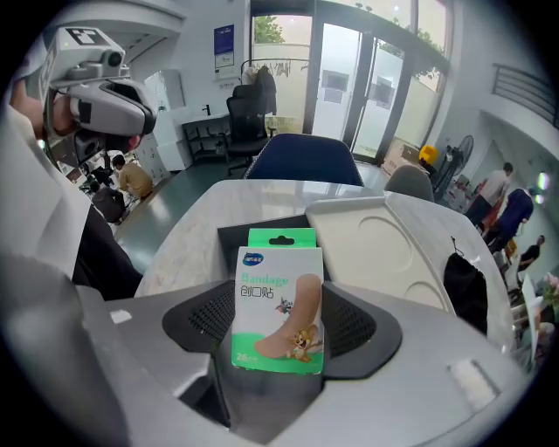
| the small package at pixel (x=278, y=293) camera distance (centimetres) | 8.9 |
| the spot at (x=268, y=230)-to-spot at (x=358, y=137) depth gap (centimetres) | 185.8 |
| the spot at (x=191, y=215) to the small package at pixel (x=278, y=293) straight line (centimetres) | 26.0 |
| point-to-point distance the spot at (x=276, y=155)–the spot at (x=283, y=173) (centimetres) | 6.6 |
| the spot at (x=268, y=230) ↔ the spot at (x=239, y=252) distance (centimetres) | 3.2 |
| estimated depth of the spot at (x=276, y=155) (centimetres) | 42.0 |
